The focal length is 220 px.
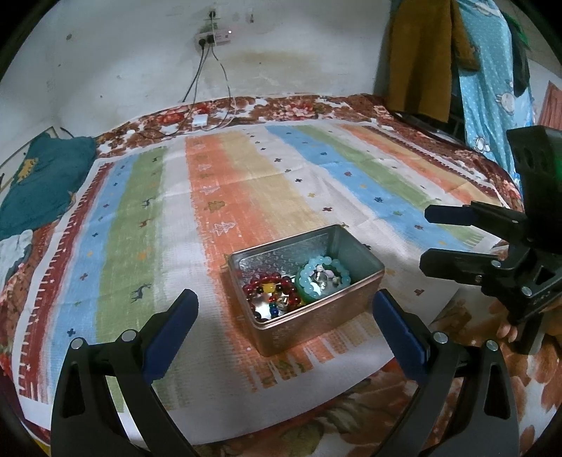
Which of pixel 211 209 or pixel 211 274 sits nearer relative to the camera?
pixel 211 274

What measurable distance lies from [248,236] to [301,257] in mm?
107

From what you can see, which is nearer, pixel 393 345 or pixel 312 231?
pixel 393 345

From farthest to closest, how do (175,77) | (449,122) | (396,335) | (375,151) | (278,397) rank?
(449,122) > (175,77) > (375,151) > (278,397) > (396,335)

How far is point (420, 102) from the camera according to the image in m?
0.889

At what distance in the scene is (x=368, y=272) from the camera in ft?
0.728

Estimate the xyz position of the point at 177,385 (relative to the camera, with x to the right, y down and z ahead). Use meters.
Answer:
(-0.107, 0.152, 0.155)

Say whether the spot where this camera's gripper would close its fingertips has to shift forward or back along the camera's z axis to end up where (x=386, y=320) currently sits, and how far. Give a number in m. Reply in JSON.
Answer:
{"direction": "back", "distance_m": 0.042}

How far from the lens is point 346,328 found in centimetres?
22.0

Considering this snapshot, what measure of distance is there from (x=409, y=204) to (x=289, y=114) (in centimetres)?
75.2

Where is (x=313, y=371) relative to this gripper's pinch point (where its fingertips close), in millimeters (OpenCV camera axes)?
(29, 103, 50)

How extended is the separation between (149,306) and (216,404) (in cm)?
14.7

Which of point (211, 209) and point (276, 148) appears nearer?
point (211, 209)

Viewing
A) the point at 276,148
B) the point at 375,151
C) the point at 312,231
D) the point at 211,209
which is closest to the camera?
the point at 312,231

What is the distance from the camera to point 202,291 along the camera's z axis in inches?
9.90

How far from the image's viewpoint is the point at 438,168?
63.1cm

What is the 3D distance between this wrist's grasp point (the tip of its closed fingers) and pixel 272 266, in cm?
12.5

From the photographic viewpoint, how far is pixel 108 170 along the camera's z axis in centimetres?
53.6

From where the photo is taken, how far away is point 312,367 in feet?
0.605

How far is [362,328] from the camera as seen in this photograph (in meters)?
0.218

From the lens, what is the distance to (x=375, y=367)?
0.177m

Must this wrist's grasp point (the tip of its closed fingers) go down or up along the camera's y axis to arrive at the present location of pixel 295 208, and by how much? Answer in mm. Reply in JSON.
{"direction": "up", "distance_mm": 79}

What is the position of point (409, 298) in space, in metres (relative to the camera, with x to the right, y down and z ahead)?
(0.159, 0.085, 0.233)

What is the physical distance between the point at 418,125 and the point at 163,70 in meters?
1.456

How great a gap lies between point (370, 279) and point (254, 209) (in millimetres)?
254

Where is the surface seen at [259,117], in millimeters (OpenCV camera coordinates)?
(-117, -522, 880)

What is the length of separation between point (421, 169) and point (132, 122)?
4.248 feet
